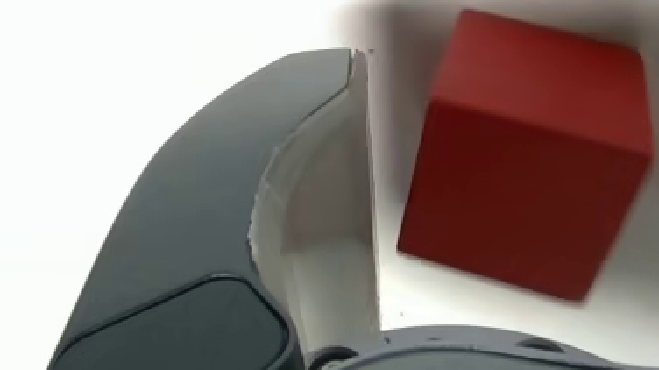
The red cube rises 4.9 centimeters from the tabletop.
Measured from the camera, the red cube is 11.9 centimeters away.
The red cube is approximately 3.8 centimeters in width.
